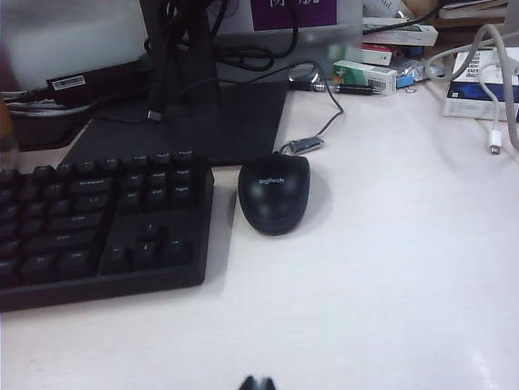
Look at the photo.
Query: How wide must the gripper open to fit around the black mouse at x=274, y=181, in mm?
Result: Looks like 57 mm.
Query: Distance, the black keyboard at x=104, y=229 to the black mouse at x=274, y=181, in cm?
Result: It comes to 12.9 cm.
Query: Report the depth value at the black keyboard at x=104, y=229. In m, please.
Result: It's about 0.299 m away.
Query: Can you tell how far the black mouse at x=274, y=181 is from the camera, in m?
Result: Estimated at 0.328 m.
